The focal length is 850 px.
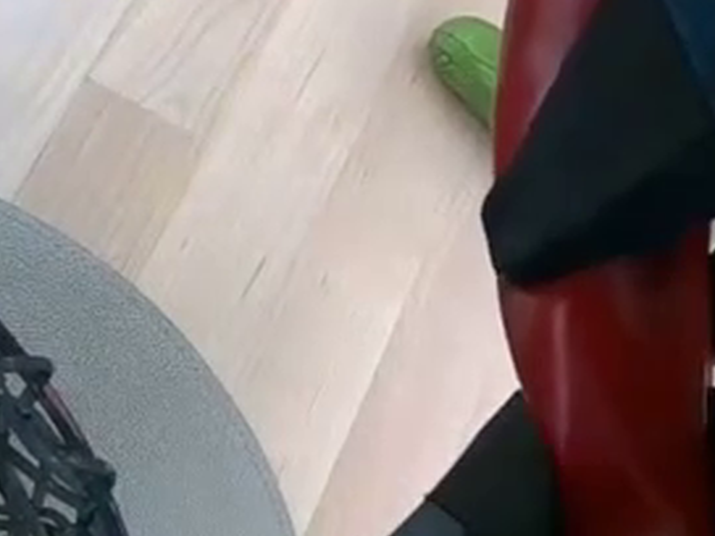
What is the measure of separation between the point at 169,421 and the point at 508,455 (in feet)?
0.813

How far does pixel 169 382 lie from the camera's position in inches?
12.58

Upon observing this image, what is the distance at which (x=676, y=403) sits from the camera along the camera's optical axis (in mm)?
86

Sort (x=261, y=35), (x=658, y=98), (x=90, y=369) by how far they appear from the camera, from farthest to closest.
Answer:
(x=261, y=35)
(x=90, y=369)
(x=658, y=98)

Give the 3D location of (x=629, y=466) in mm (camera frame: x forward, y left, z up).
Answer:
(84, -28, -21)

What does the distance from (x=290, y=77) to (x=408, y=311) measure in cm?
10.4

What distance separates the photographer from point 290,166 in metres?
0.344

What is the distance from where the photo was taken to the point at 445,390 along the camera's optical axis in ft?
1.155

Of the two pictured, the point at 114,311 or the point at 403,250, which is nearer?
the point at 114,311

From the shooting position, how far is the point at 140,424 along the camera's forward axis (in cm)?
31.5

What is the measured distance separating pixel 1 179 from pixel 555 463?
0.883 feet

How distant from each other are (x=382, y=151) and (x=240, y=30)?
7.1cm

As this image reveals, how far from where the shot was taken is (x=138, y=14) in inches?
13.10

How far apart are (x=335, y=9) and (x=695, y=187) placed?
303 mm

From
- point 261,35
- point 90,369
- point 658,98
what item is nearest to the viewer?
point 658,98

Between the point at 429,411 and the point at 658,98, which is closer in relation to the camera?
the point at 658,98

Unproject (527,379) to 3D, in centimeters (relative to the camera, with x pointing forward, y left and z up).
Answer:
(9.3, -1.9, -1.2)

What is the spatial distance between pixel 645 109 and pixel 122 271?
27.0 cm

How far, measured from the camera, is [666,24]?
0.228 feet

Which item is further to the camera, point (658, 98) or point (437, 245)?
point (437, 245)

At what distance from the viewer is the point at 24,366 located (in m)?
0.206

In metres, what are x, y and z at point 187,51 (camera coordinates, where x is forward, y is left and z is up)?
(0.337, 0.061, 0.081)

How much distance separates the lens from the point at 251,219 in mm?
337
